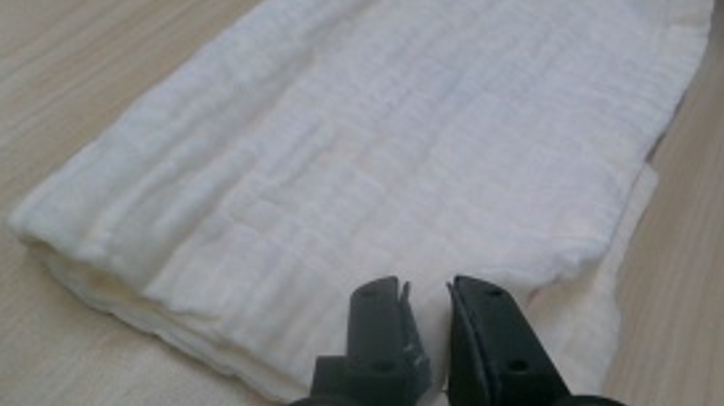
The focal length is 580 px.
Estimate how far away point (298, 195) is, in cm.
15.9
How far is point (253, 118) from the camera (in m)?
0.17
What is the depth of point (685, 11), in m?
0.26
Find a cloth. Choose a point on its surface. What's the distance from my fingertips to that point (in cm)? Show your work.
Where the fingertips would meet: at (420, 327), depth ~ 11.4 cm
Cloth: at (404, 131), depth ~ 18.0 cm
Ahead = object depth - fingertip depth = 18.0 - 11.4 = 6.6 cm
Right of the fingertips ~ 0.1 cm
Down from the fingertips ~ -5.7 cm
Distance = sqrt(ahead**2 + right**2 + down**2) = sqrt(6.6**2 + 0.1**2 + (-5.7)**2) = 8.7 cm
